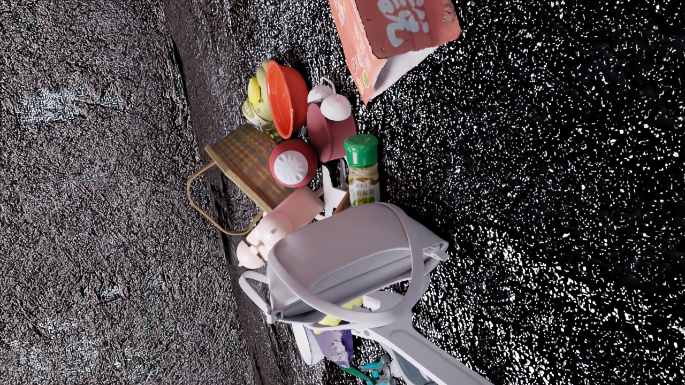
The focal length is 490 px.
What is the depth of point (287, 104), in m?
0.801
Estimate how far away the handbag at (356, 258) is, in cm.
51.3
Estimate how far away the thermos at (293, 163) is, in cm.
73.1
